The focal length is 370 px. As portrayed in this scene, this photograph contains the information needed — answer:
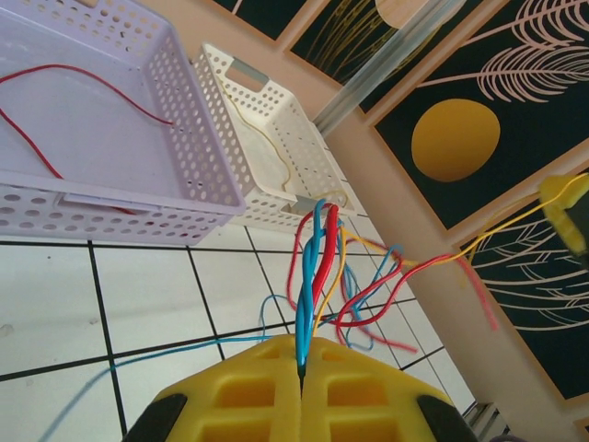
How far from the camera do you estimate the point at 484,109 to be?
0.729 m

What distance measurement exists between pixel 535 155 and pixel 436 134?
193 millimetres

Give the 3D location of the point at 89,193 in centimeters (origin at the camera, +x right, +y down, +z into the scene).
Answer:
(-14.0, -2.0, 25.0)

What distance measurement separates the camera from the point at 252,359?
3.04 inches

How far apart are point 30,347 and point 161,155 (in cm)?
26.3

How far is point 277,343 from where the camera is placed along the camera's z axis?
0.279 ft

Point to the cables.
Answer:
[313, 266]

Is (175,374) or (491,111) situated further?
(491,111)

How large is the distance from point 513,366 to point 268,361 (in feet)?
2.477

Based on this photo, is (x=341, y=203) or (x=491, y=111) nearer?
(x=341, y=203)

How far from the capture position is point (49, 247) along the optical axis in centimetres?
29.1

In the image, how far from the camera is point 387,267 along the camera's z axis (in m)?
0.724

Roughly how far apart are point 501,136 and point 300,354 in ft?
2.541

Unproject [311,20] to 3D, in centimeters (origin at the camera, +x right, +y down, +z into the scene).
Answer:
(3.7, -39.4, 70.4)

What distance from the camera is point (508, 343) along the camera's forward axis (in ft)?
2.205

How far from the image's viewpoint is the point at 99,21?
18.17 inches

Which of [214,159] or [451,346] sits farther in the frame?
[451,346]

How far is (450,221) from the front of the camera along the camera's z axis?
75.6 centimetres
